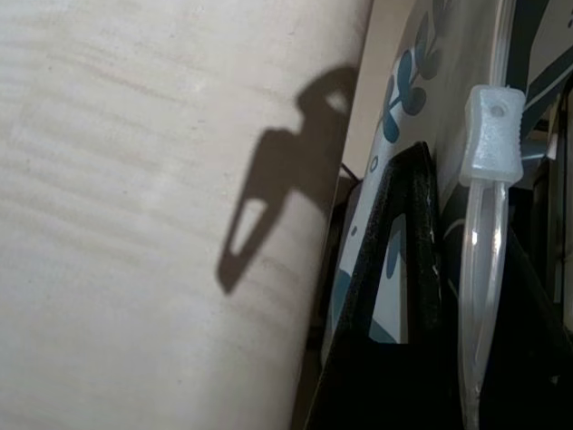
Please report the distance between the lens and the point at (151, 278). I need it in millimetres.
237 mm

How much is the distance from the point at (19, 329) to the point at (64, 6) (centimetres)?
14.3 cm

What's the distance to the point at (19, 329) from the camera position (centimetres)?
23.2 cm

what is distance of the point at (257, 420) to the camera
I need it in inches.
9.0 in

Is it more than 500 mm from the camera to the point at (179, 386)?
nope

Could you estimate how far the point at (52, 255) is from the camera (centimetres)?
24.1 cm

